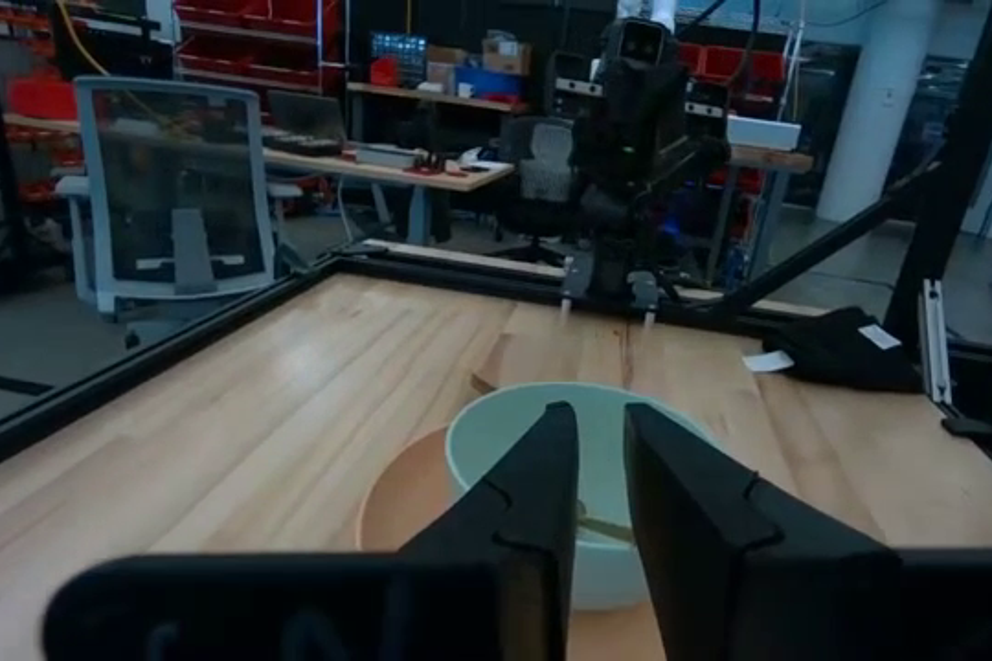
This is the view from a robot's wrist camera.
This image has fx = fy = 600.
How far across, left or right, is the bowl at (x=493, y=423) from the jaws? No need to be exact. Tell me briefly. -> Roughly 5 cm left for the bowl at (x=493, y=423).
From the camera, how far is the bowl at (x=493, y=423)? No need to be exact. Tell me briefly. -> Around 35 cm.
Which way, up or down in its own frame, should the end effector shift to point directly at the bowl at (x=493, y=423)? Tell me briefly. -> It's down.
